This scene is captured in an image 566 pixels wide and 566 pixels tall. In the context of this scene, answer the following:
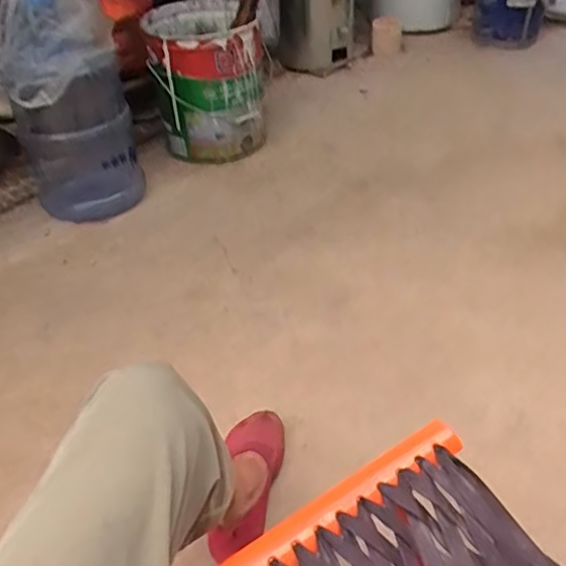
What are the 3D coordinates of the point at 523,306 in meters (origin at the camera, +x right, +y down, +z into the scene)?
(0.454, 0.045, 1.181)

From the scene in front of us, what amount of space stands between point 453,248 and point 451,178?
11.38 inches

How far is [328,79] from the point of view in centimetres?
201.7

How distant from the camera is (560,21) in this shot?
2.360 meters

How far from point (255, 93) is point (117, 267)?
60.6 cm

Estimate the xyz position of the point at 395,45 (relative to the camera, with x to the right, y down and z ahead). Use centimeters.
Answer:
(39.4, -83.1, 219.9)

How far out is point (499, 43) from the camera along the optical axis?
2.154 meters

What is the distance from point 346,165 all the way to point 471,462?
2.824ft

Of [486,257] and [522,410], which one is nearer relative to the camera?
[522,410]

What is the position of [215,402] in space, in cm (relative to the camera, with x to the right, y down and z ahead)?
(-10.5, 18.4, 97.1)

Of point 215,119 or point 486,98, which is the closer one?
point 215,119

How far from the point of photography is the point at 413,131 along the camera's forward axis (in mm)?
1702

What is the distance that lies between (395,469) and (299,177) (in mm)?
1035

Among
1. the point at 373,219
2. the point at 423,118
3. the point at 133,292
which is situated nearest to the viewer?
the point at 133,292

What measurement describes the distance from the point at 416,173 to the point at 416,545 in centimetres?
116.7

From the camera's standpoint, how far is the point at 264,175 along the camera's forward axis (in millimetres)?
1532

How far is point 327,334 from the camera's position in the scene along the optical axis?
1.131 meters

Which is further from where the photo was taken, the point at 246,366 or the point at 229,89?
the point at 229,89

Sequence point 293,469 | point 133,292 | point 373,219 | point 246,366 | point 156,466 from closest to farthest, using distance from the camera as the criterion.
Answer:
point 156,466 → point 293,469 → point 246,366 → point 133,292 → point 373,219

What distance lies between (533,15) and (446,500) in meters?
2.013

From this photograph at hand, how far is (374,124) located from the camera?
1.708 m

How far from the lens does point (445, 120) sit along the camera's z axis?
177.8cm

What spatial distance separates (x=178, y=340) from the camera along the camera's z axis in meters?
1.163
